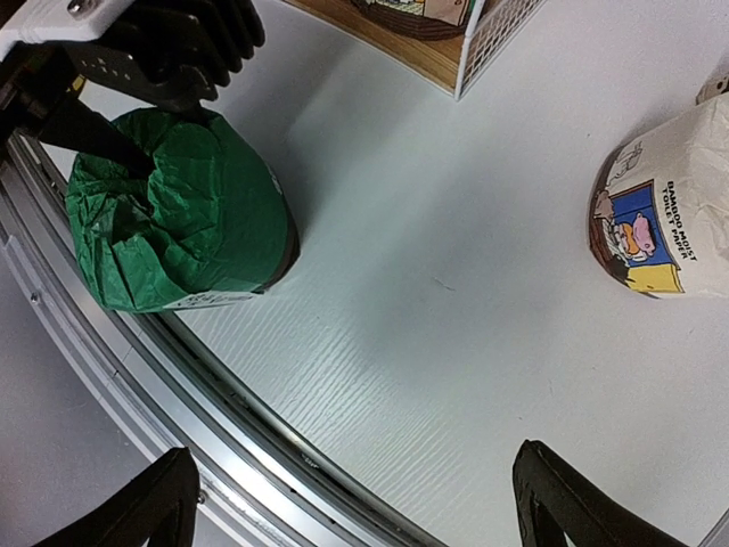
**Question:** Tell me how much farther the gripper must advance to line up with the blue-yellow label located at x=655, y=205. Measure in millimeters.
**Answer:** 100 millimeters

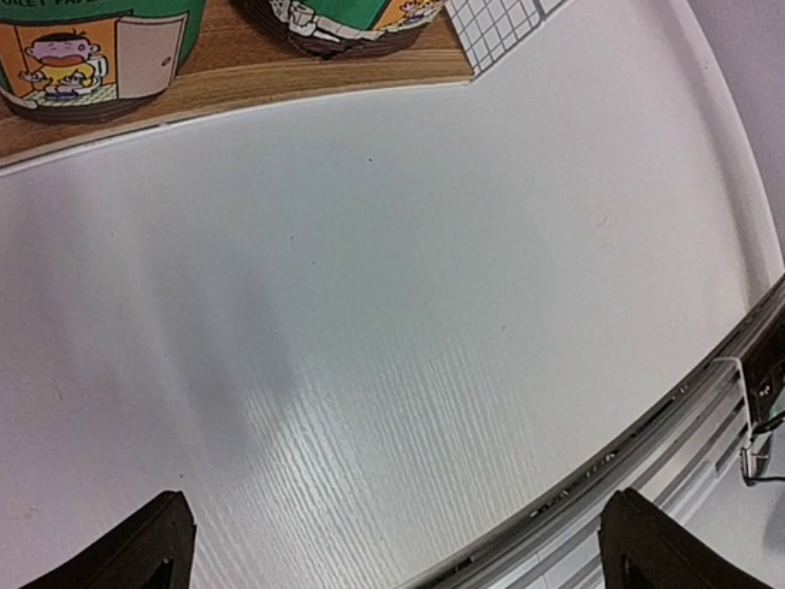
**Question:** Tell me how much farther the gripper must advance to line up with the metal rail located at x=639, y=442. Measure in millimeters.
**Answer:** 169 millimeters

